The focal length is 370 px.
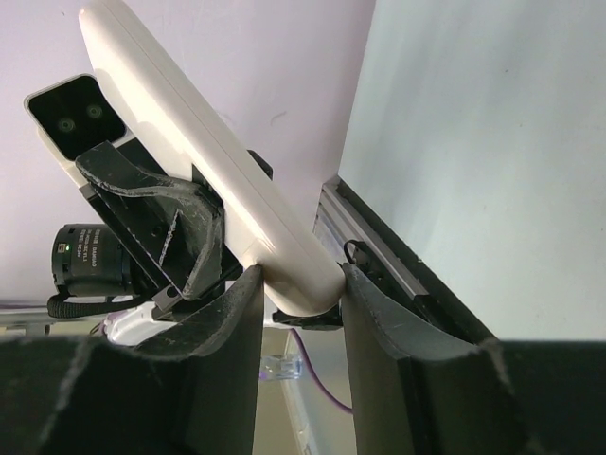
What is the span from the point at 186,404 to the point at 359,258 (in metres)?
0.522

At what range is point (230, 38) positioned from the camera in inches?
22.85

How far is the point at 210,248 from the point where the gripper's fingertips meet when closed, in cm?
4.1

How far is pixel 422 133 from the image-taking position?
447 millimetres

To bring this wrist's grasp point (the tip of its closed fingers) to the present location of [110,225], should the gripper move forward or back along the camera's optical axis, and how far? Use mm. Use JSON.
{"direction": "forward", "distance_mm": 64}

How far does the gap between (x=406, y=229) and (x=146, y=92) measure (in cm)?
39.9

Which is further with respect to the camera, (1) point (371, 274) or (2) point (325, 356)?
(2) point (325, 356)

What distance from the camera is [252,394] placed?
0.109 metres

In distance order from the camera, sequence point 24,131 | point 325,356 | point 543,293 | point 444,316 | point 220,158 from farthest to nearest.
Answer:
point 325,356
point 24,131
point 444,316
point 543,293
point 220,158

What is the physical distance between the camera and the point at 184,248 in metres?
0.195

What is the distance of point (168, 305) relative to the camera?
20.0 cm

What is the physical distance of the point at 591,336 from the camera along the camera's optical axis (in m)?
0.255

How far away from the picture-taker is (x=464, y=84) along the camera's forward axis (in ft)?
1.249

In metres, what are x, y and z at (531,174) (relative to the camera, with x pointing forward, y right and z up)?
(0.303, 0.185, 0.046)

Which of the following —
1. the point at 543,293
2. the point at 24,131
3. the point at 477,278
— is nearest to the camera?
the point at 543,293

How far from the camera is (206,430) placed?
6.7 cm

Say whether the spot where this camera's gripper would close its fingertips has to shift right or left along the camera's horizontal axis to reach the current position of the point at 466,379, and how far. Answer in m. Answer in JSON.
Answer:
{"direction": "right", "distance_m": 0.019}

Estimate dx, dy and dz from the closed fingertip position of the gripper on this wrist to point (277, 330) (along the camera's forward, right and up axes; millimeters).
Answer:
(758, -71, -229)

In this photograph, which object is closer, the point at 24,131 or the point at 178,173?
the point at 178,173

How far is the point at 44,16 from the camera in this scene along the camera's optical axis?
1.678 feet

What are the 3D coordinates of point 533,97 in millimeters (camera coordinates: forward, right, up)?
(303, 187, 110)

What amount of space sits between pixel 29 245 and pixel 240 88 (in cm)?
47.3

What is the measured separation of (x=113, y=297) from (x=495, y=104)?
373 millimetres

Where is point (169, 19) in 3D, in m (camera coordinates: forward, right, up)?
(0.549, -0.206, 0.315)

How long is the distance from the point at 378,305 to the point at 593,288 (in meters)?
0.240

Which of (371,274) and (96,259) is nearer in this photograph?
(96,259)
